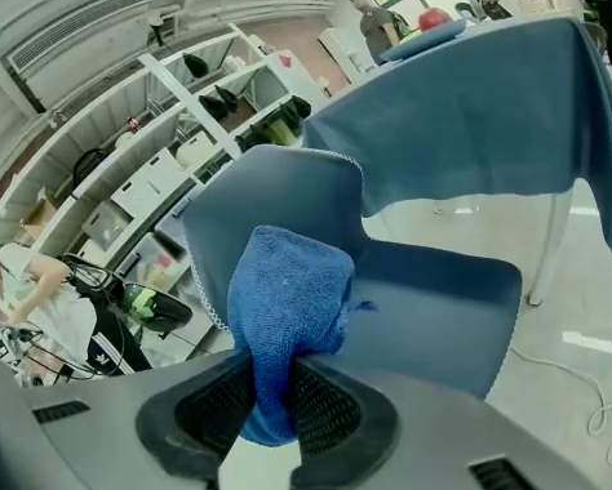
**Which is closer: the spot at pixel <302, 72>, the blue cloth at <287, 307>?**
The blue cloth at <287, 307>.

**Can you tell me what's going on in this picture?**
A gripper holds a bunched-up blue cloth in front of a blue-grey chair, in a room with a covered table, white storage shelves and a person at the left.

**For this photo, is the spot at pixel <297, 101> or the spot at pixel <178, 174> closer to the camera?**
The spot at pixel <178, 174>.

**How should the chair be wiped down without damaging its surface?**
Wipe it gently with a soft, slightly damp cloth, keeping the hard gripper jaws from scraping the seat.

